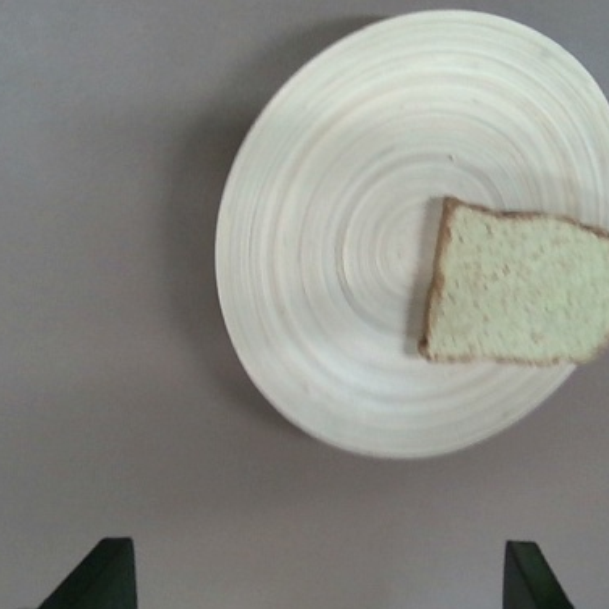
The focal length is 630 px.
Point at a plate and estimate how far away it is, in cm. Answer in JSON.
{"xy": [354, 254], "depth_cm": 43.6}
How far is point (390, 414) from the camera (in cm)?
47.3
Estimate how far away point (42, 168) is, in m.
0.364
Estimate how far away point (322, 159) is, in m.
0.396
